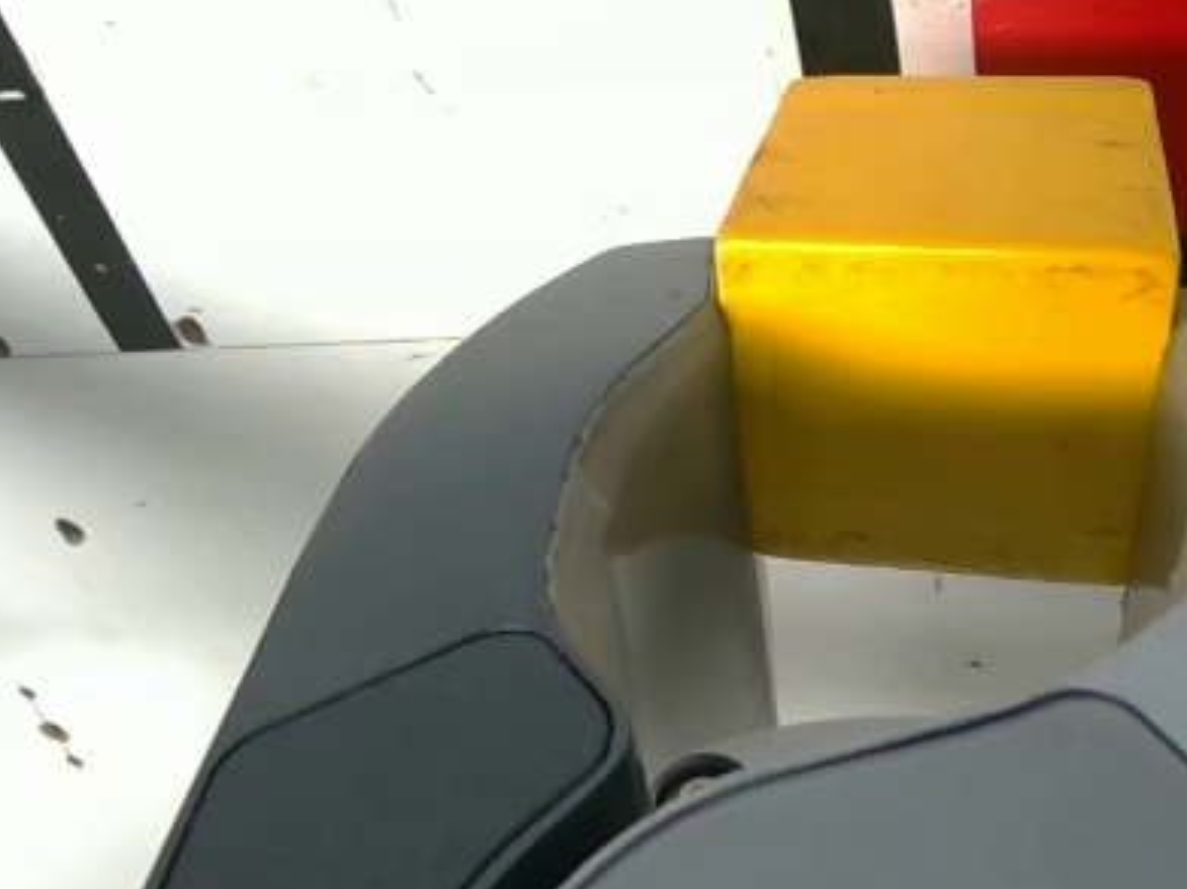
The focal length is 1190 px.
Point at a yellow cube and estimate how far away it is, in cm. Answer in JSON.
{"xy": [945, 253], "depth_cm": 10.0}
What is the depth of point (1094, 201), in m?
0.10
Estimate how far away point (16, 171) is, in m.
0.27
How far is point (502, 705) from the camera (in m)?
0.07
